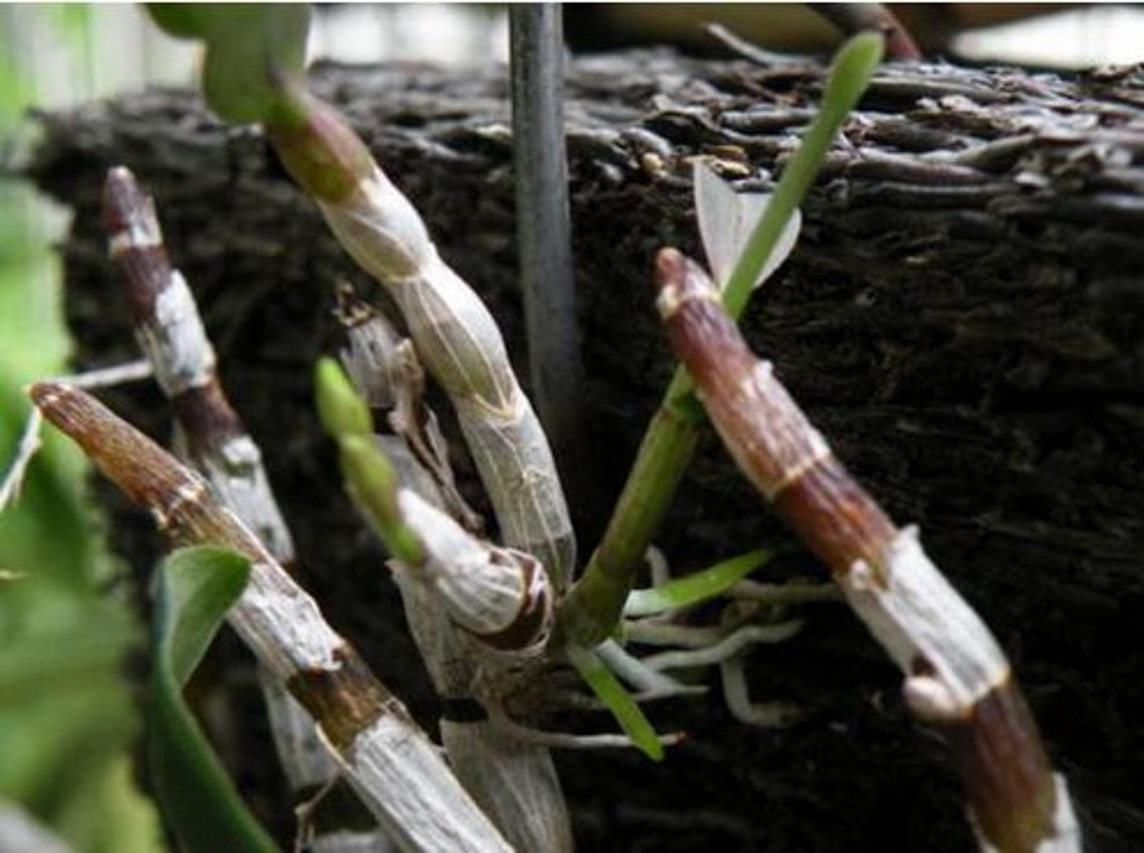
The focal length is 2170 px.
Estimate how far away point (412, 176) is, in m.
0.30
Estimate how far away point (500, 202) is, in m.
0.29
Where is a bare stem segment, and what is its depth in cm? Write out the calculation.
Location: (216, 454)
Edge pixels: (119, 167), (350, 847)
Size in pixels = sqrt((350 - 119)^2 + (847 - 167)^2) = 718 px
Real size ≈ 9.5 cm
Depth = focal length * real size / size in pixels = 2170 * 9.5 / 718 = 28.7 cm
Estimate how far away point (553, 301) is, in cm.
26.6
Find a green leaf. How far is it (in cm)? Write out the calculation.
Location: (805, 162)
Edge pixels: (729, 313), (874, 33)
Size in pixels = sqrt((874 - 729)^2 + (313 - 33)^2) = 315 px
Real size ≈ 3.0 cm
Depth = focal length * real size / size in pixels = 2170 * 3.0 / 315 = 20.7 cm
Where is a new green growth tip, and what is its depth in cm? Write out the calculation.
Location: (364, 461)
Edge pixels: (320, 359), (410, 565)
Size in pixels = sqrt((410 - 320)^2 + (565 - 359)^2) = 225 px
Real size ≈ 2.0 cm
Depth = focal length * real size / size in pixels = 2170 * 2.0 / 225 = 19.3 cm
